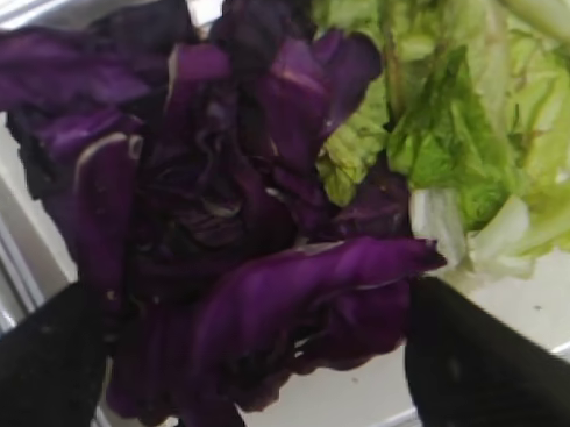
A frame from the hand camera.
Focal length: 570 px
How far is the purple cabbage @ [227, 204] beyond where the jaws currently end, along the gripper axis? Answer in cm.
4.9 cm
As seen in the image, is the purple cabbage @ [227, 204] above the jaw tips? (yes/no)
yes
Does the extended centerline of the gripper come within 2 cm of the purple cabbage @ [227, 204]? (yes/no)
yes
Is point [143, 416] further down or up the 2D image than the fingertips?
down
